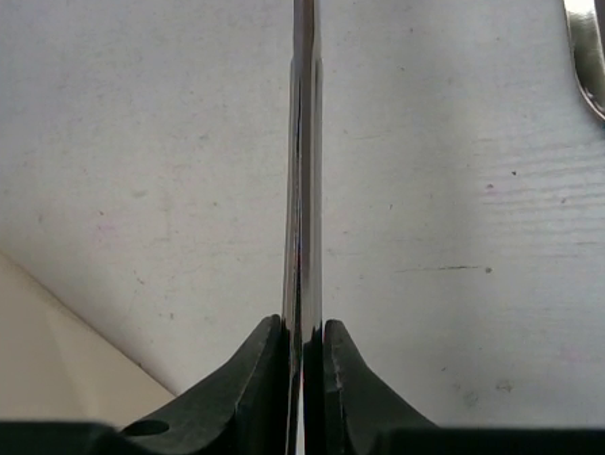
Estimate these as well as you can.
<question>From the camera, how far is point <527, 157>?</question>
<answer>Around 21.2 centimeters.</answer>
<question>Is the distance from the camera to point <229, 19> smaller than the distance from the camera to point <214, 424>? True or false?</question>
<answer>false</answer>
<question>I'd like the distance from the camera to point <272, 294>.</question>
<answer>About 27.6 centimeters from the camera.</answer>
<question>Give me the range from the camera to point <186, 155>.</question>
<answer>Roughly 31.4 centimeters.</answer>
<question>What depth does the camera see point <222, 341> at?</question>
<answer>It's 29.2 centimeters away.</answer>
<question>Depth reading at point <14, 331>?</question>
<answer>It's about 26.9 centimeters away.</answer>
